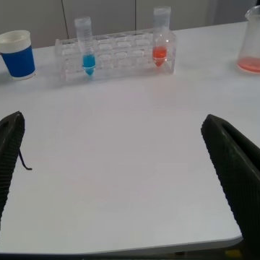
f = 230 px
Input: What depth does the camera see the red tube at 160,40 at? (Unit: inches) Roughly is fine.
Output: Roughly 18 in
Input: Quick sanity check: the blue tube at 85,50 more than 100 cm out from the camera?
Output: No
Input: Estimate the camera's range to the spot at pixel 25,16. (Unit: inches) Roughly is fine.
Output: Roughly 45 in
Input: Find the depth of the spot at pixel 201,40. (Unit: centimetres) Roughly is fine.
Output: Roughly 62 cm
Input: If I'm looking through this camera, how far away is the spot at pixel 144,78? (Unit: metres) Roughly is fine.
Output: Roughly 0.49 m
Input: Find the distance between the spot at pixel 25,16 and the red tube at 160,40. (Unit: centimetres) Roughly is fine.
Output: Roughly 100 cm
